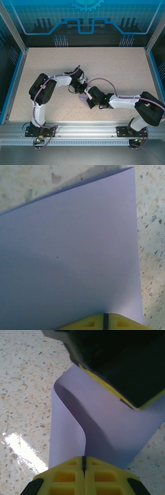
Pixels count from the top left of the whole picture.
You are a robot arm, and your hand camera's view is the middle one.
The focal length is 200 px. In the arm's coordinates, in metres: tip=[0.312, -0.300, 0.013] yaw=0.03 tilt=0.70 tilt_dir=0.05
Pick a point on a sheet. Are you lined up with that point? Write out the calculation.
Sheet: at (41, 257)
Spot straight below the gripper: (104, 323)
Offset right in the picture: about -0.025 m
Offset up in the picture: about 0.044 m
Picture right, in the arm's axes = (cos(yaw), sin(yaw)) = (cos(0.03), sin(0.03)) = (1.000, 0.030)
Picture up, in the arm's axes = (-sin(yaw), cos(yaw)) = (-0.030, 1.000)
Move = offset right * picture right + offset up * picture up = -0.025 * (1.000, 0.030) + 0.044 * (-0.030, 1.000) = (-0.026, 0.043) m
New position = tip + move = (0.312, -0.300) + (-0.026, 0.043) = (0.286, -0.257) m
Length of the move = sqrt((-0.026)^2 + 0.043^2) = 0.050 m
Lined up (within 0.02 m)? 0.050 >= 0.02, so no
